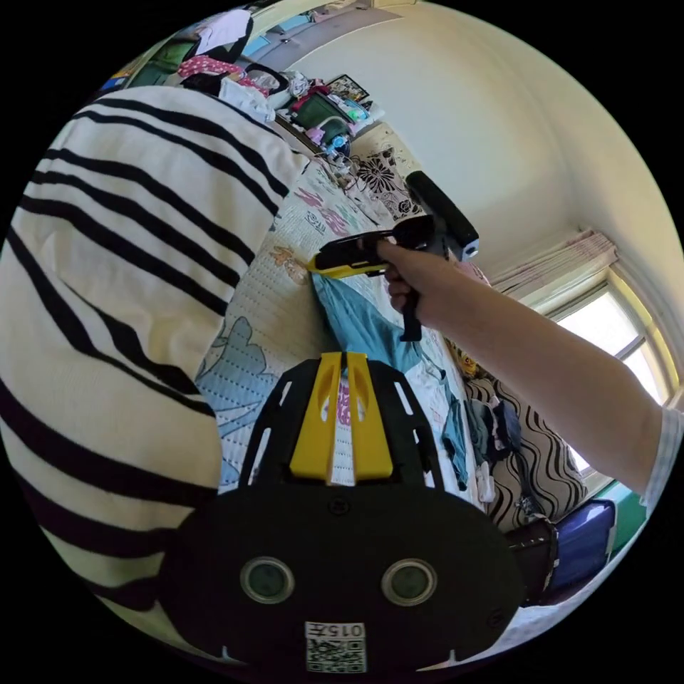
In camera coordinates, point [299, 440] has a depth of 70 mm.
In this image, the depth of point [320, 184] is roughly 699 mm.
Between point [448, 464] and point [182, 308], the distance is 627 mm.
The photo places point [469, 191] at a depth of 1372 mm.
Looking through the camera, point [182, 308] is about 86 mm away.
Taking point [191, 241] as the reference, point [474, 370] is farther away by 1314 mm.
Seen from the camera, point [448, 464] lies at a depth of 454 mm.
